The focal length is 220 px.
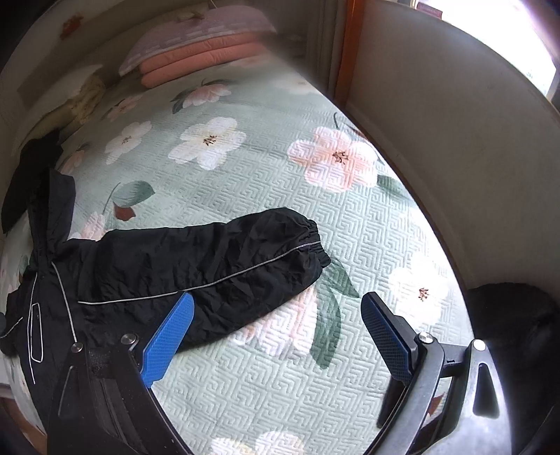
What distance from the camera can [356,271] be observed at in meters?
0.361

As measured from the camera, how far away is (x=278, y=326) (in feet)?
1.056

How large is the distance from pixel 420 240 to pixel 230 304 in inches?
15.28

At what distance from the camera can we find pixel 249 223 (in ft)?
1.163

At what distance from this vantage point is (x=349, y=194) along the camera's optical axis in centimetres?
43.1

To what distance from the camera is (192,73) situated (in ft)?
2.442

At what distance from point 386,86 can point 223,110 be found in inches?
37.24

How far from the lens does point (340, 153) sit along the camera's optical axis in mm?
483

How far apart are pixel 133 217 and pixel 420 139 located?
124.3 centimetres

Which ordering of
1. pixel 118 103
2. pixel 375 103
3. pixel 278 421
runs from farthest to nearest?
pixel 375 103, pixel 118 103, pixel 278 421

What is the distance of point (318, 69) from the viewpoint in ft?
3.770

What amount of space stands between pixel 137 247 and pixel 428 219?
4.314ft

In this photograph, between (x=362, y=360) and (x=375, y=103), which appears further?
(x=375, y=103)

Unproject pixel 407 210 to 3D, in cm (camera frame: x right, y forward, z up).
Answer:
(27.9, 41.9, 5.3)

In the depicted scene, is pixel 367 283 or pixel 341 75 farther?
pixel 341 75

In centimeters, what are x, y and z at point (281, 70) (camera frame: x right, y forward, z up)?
(0.3, 70.8, 67.5)

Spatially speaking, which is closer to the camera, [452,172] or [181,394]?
[181,394]

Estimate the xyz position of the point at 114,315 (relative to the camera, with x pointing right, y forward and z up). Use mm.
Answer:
(-293, 280, -142)

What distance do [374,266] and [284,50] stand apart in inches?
59.79

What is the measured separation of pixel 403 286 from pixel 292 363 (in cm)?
23.9

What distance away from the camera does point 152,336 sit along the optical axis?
7.8 cm

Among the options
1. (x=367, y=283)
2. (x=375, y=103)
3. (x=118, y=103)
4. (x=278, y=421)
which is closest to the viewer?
(x=278, y=421)

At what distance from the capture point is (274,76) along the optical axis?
0.676m
